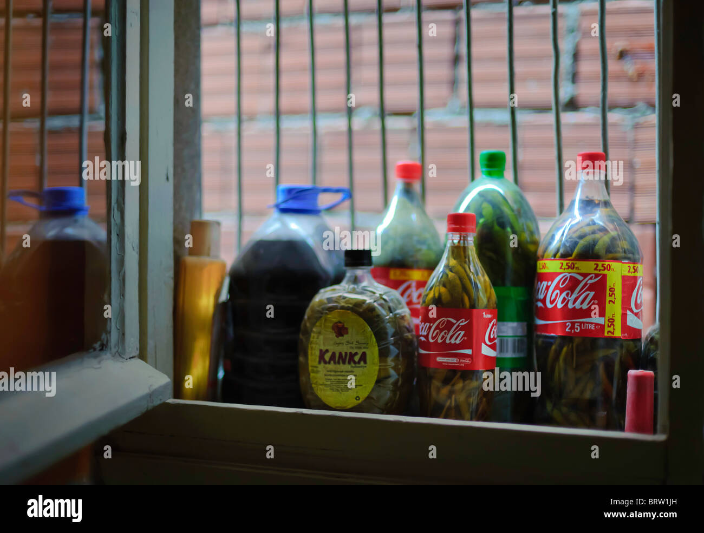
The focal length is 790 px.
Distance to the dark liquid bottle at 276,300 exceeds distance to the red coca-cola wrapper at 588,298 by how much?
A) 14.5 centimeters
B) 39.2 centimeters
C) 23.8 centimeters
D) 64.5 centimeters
A
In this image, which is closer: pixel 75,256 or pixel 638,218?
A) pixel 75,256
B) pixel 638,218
A
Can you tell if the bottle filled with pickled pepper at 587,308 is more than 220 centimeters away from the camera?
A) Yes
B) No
B
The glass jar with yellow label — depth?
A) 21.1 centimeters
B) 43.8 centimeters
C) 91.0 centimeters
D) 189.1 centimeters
C
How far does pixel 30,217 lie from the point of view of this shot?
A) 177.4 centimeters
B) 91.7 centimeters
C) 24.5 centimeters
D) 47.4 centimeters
B
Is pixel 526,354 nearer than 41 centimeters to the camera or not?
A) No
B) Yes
A
